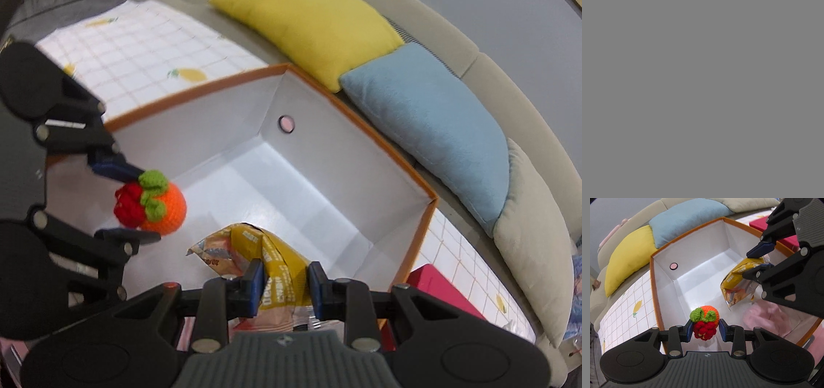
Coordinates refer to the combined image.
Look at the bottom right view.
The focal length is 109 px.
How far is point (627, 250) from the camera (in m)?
0.421
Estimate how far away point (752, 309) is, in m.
0.196
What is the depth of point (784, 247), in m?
0.126
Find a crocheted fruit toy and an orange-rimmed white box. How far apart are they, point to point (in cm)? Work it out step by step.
Crocheted fruit toy: at (705, 322), depth ≈ 13.8 cm
Orange-rimmed white box: at (692, 279), depth ≈ 30.3 cm
Difference across the image ≈ 8.8 cm
Depth difference = 30.3 - 13.8 = 16.5 cm
Total distance = sqrt(difference across the image^2 + depth difference^2) = sqrt(8.8^2 + 16.5^2) = 18.7 cm
